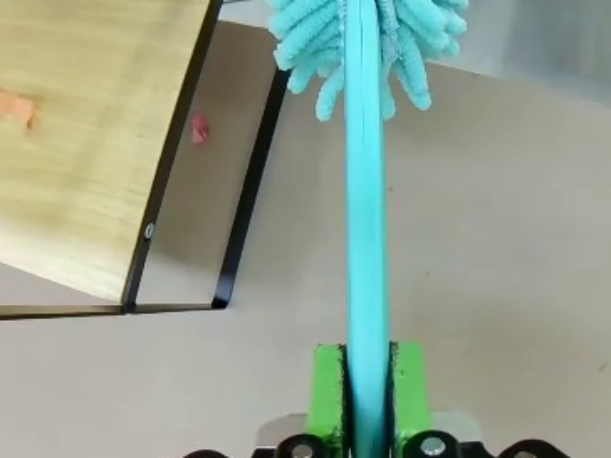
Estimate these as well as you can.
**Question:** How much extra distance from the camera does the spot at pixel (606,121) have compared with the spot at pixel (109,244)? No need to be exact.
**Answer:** 5 inches

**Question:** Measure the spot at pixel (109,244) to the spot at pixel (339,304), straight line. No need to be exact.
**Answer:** 7 inches

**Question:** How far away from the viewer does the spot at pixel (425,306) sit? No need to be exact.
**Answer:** 16 inches

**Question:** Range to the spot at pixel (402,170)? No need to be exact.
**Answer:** 16 inches

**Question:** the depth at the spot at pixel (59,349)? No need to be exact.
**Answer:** 17 inches

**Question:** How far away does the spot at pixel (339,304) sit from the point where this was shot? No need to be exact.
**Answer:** 16 inches

